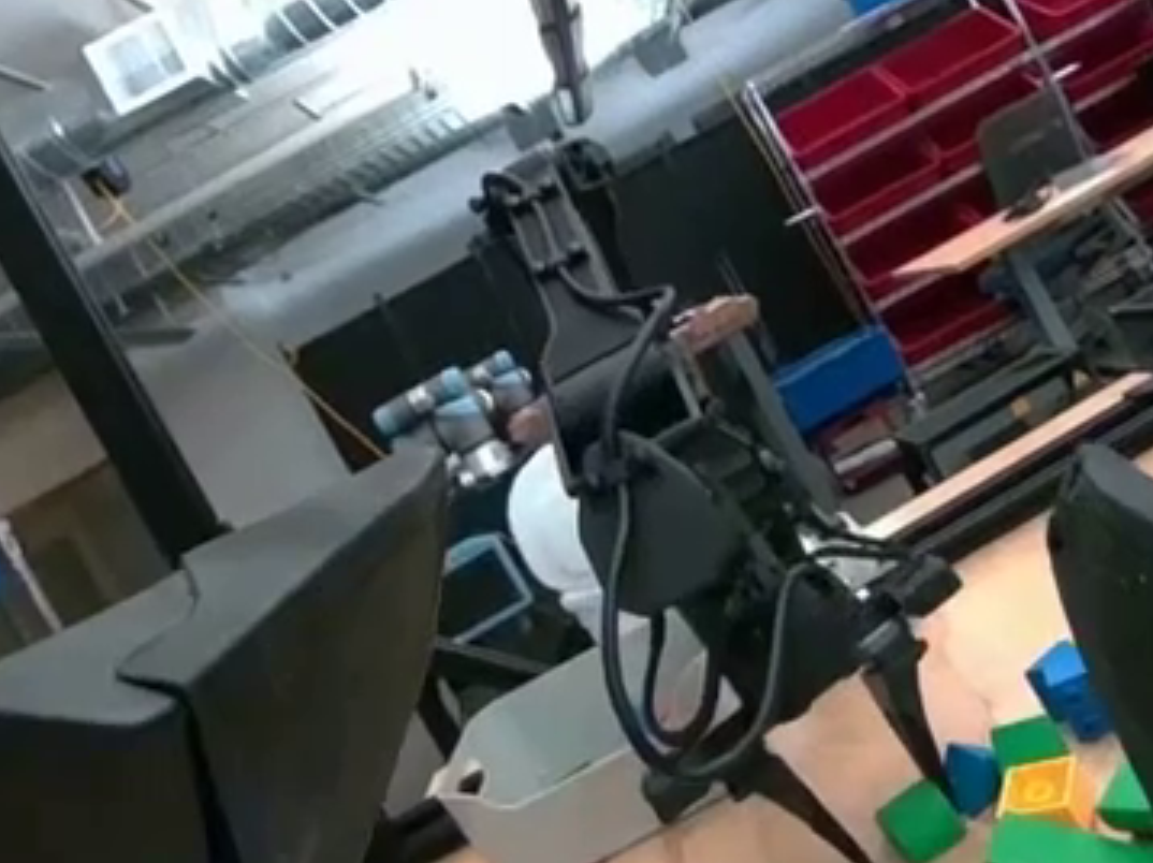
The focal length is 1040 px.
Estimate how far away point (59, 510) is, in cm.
474.3
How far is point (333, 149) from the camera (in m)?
4.777
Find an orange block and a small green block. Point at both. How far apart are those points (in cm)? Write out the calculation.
Orange block: pixel (1048, 793), depth ≈ 43.7 cm
Small green block: pixel (919, 819), depth ≈ 47.8 cm
Gap in the image plane ≈ 5.4 cm
Depth gap = 47.8 - 43.7 = 4.1 cm
Straight-line distance = √(gap in the image plane² + depth gap²) = √(5.4² + 4.1²) = 6.8 cm
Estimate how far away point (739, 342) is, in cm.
308.5
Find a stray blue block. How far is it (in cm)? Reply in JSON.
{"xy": [967, 761], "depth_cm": 49.1}
